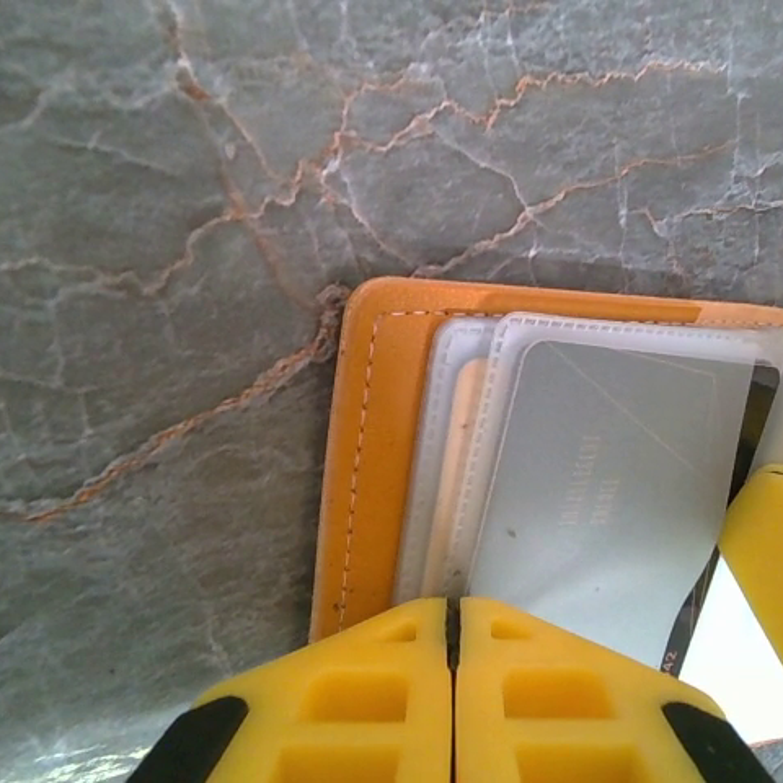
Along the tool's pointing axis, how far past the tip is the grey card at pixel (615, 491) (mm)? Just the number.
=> 14
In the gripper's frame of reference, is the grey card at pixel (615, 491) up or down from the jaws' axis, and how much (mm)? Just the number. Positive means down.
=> -15
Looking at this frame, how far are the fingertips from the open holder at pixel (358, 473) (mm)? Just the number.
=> 29
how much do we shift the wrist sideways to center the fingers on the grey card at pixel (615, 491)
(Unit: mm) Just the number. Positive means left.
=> -25
